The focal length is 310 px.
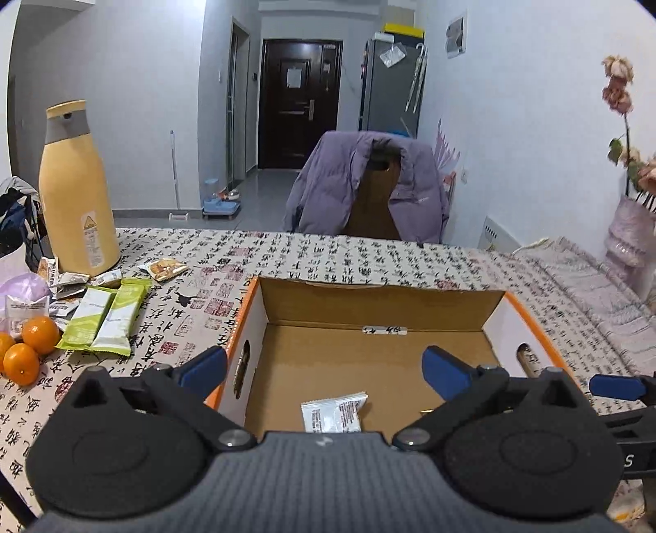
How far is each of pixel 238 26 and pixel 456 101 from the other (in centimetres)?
261.1

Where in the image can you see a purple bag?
(26, 285)

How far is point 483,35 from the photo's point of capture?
4.002ft

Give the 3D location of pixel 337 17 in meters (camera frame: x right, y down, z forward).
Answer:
(0.180, -3.719, 3.284)

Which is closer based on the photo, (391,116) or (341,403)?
(341,403)

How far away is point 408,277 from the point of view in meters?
0.510

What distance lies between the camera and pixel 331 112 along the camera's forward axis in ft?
13.553

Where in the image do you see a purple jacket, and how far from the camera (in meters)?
[335, 181], 1.088 meters

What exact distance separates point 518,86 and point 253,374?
157.9 centimetres

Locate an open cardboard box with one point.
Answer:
(381, 303)

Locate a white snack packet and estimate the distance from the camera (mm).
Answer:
(331, 416), 253 mm

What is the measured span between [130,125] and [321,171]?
2.257m

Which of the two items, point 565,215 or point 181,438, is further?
point 565,215

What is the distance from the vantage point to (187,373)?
0.100m

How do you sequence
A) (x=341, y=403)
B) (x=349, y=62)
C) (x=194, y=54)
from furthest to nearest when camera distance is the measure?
(x=349, y=62) → (x=194, y=54) → (x=341, y=403)

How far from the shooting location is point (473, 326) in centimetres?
38.5

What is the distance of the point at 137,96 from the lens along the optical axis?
6.591 ft

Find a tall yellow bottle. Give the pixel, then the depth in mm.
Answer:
(75,192), 358 mm

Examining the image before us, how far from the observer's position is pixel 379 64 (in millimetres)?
2365

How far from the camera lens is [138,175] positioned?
7.815 feet

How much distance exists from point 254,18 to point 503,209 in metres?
3.991

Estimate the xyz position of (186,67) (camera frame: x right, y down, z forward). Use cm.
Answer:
(-115.8, -172.5, 194.3)
